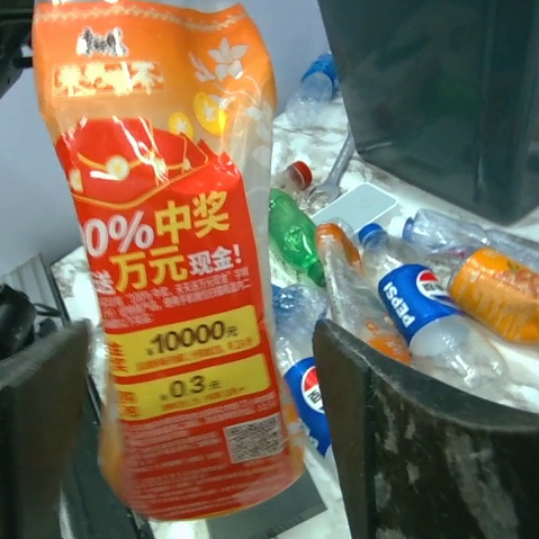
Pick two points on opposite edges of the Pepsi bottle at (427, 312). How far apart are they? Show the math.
Actual span ≈ 5.5 cm
Endpoints: (401, 333), (448, 296)
Span in the image = √((448 - 401)² + (333 - 296)²) = 60 px
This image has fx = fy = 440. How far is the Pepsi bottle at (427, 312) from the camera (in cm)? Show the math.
Distance = focal length × actual span / span in the image = 440 × 5.5 / 60 = 40.3 cm
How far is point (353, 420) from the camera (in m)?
0.102
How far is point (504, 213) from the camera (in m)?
0.482
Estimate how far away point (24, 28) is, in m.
0.243
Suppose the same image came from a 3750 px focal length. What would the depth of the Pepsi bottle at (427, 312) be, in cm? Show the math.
Distance = focal length × actual span / span in the image = 3750 × 5.5 / 60 = 343.8 cm
